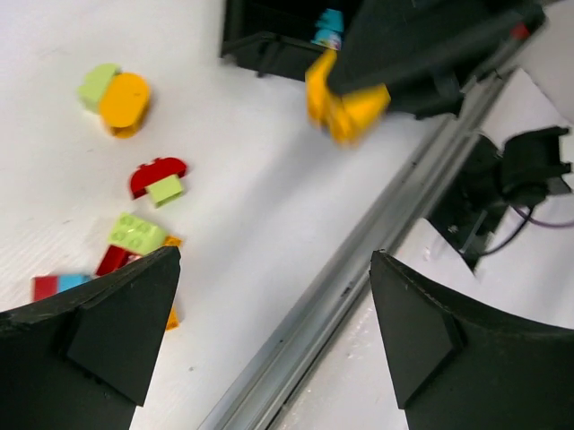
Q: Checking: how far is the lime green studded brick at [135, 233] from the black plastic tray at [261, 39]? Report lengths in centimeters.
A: Roughly 24.3cm
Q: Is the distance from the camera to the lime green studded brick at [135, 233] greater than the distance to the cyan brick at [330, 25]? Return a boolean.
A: False
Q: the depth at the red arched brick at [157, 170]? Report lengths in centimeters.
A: Roughly 35.7cm
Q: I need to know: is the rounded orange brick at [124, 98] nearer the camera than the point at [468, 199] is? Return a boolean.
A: True
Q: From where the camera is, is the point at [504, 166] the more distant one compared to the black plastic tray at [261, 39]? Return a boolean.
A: True
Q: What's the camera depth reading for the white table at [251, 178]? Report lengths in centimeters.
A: Roughly 42.5cm
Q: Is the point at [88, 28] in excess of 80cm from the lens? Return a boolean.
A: False
